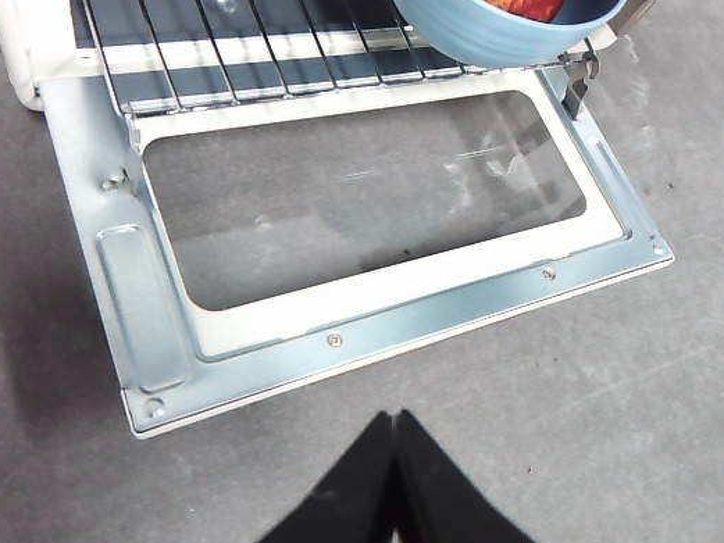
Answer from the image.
Q: Relative to the camera, is the bowl at [496, 27] farther off than the spot at pixel [393, 411]?
(1) No (2) Yes
A: 1
Q: The spot at pixel [120, 515] is it farther from camera than the table at [719, 399]?
(1) No (2) Yes
A: 1
Q: Compared to the spot at pixel [400, 117], how much farther from the lens is the spot at pixel [720, 50]?
(1) 5.2 inches (2) 8.0 inches
A: 1
Q: i need the depth for the door at [356, 206]
(1) 20.4 inches (2) 14.2 inches
A: 2
